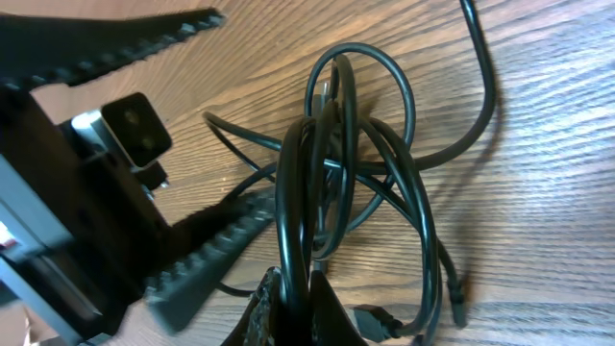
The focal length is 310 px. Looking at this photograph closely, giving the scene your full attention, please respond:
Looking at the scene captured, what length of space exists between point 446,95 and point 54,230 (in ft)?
0.575

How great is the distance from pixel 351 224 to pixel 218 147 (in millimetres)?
176

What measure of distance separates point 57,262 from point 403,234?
160 millimetres

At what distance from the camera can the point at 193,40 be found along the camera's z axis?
1.127 ft

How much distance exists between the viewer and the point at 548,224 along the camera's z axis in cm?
13.3

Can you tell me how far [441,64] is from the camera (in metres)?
0.161

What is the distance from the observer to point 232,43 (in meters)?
0.292

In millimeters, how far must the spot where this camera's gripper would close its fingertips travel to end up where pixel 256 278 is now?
198

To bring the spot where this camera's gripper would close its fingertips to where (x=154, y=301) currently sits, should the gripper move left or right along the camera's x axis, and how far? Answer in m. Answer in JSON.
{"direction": "left", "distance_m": 0.055}

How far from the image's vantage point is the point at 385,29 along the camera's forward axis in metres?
0.183

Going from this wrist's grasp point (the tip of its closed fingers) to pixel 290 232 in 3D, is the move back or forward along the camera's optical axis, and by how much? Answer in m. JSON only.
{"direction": "back", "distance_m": 0.020}

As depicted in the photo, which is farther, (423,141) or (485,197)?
(423,141)

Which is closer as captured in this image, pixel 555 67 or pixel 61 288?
pixel 61 288

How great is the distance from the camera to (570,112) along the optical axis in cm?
12.7

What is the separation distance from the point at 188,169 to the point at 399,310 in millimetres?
274

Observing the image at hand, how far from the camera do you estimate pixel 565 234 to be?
0.129 m

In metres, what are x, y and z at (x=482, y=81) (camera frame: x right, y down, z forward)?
(0.085, -0.043, 0.148)

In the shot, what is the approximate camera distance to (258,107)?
26.9 centimetres

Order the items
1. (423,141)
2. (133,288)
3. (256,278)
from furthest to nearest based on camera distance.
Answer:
1. (256,278)
2. (423,141)
3. (133,288)

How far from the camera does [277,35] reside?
0.248 metres

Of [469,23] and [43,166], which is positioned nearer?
[43,166]

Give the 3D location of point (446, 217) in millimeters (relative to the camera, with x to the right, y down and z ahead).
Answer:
(74, 24, 162)

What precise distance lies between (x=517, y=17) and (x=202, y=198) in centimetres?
30.7

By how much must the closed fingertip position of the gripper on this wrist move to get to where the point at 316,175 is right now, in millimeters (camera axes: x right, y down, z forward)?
(3, -34, -7)

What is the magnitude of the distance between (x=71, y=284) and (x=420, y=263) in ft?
0.527

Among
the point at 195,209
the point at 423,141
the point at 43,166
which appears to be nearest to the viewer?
the point at 43,166

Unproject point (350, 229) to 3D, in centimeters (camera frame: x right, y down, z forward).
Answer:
(2.9, 3.7, 19.8)
